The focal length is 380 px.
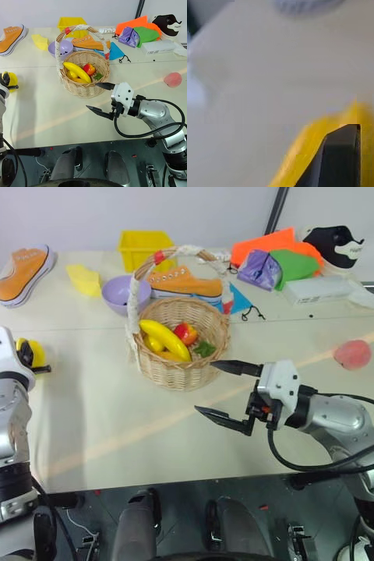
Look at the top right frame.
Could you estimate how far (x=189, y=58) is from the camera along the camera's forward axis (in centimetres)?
33.6

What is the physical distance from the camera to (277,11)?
35.3 cm

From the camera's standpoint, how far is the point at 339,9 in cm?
32.7

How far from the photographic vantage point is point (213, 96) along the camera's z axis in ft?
0.93

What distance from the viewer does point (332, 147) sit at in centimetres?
7.7

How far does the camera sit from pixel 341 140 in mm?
79
